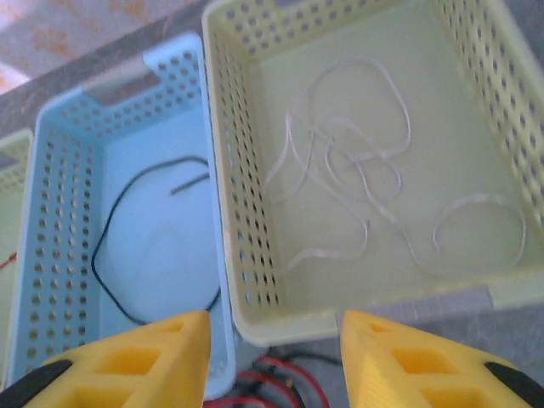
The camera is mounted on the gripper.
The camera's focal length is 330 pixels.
[request] Forward gap along the tool axis between gripper tips and the yellow basket near (460, 61)?
A: 0.113 metres
B: 0.234 metres
C: 0.054 metres
D: 0.488 metres
[reply] B
[request] I'm aiming for the yellow basket near (460, 61): left or right from here?
A: right
B: left
[reply] A
[request] Whether the blue basket near (104, 131) is to the gripper's right.
A: Yes
B: No
[reply] B
[request] How far must I push the gripper forward so the fingertips line up with the blue basket near (104, 131)?
A: 0.326 metres
B: 0.663 metres
[reply] A
